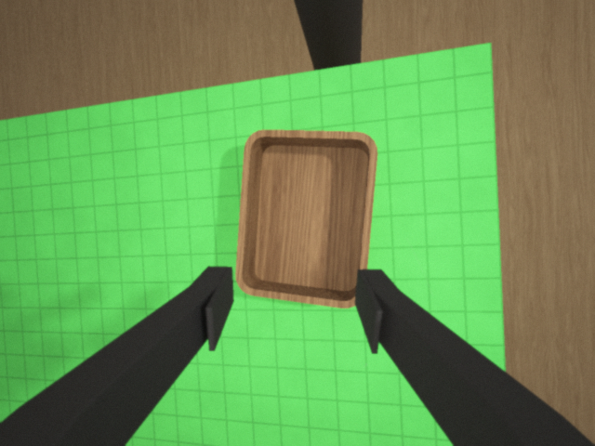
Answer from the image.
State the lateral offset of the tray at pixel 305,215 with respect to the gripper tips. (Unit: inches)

Right: 0.4in

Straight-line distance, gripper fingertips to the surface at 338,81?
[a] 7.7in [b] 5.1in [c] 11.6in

c

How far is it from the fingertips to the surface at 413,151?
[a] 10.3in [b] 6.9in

a

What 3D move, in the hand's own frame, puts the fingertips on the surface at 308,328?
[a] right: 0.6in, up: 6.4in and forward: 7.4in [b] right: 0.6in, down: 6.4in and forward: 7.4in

b

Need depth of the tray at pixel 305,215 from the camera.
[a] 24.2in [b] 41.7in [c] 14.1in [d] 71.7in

c

